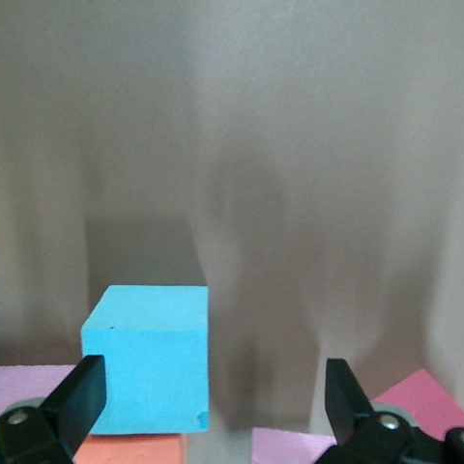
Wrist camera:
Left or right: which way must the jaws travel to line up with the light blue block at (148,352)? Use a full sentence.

Compared with the jaws, the light blue block at (148,352) is off to the left.

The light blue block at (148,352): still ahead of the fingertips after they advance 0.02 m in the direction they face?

nope

